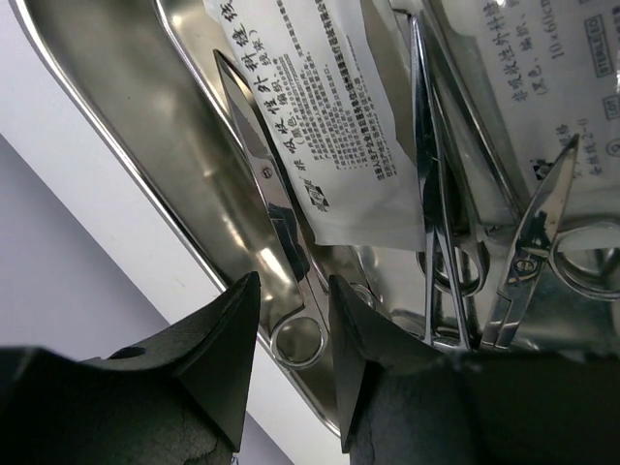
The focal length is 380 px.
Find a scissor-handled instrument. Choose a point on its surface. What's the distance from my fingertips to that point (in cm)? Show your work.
Where the fingertips would meet: pixel (295, 280), depth ≈ 14.9 cm
Scissor-handled instrument: pixel (537, 232), depth ≈ 11.4 cm
Forward = object depth - fingertip depth = 11.4 - 14.9 = -3.5 cm
Right of the fingertips ≈ 7.4 cm
Down from the fingertips ≈ -1.8 cm
Straight-line distance = √(forward² + right² + down²) = √((-3.5)² + 7.4² + (-1.8)²) = 8.4 cm
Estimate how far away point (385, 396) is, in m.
0.046
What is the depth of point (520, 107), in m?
0.095
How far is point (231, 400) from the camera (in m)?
0.094
